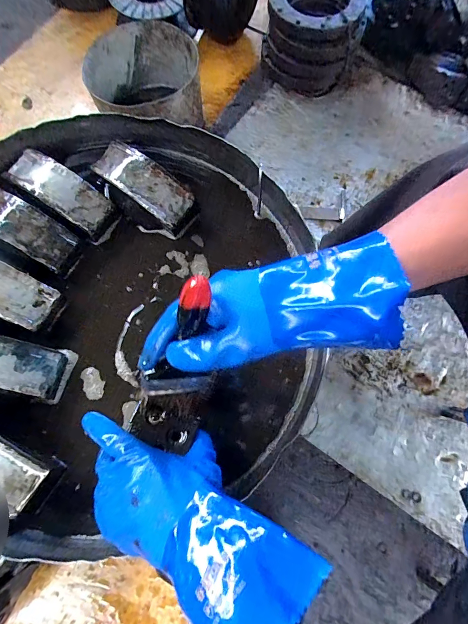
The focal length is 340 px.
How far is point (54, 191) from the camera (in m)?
0.470
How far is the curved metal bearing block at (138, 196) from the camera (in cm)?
49.4
